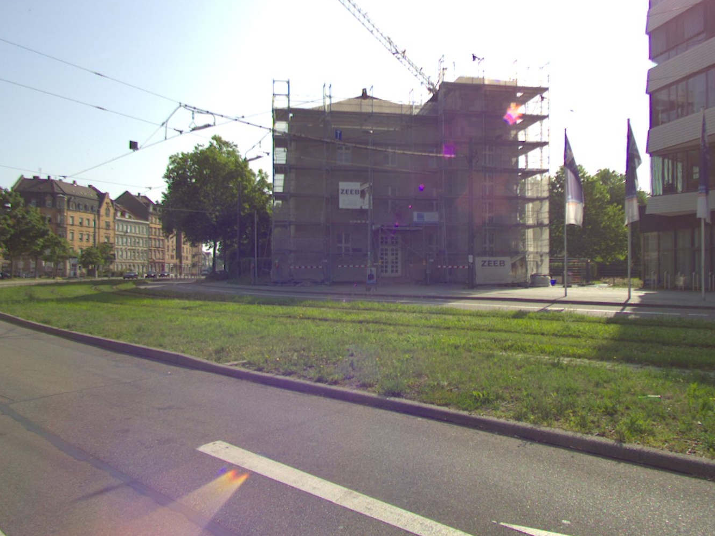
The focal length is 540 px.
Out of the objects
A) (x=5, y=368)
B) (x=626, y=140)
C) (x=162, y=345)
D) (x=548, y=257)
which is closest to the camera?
(x=5, y=368)

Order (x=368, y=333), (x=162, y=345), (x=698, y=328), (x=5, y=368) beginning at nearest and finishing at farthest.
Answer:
(x=5, y=368) < (x=162, y=345) < (x=368, y=333) < (x=698, y=328)

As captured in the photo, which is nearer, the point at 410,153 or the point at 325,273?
the point at 325,273

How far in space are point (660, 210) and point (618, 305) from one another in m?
17.0

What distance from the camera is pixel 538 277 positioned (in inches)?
1518

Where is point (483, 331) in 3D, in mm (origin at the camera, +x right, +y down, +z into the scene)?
(2717, 1314, 11581)

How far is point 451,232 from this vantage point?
41.8 meters

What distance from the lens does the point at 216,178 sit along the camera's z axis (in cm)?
6440

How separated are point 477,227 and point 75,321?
29.5 m

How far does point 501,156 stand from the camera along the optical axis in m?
41.0

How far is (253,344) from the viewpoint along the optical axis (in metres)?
9.89

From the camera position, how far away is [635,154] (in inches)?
829

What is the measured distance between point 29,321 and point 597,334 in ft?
46.4

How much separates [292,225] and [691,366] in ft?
108

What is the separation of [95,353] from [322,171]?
99.5 ft

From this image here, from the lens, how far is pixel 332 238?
40.3m

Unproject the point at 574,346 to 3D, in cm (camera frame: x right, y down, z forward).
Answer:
(335, 118, 828)

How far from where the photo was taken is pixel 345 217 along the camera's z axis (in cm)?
4057

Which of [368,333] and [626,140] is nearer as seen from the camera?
[368,333]

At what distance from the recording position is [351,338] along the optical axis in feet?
33.3

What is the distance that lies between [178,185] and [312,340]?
56.1 meters

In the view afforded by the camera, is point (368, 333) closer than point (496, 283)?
Yes

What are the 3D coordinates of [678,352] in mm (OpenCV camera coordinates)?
(4813, 1232, 8050)
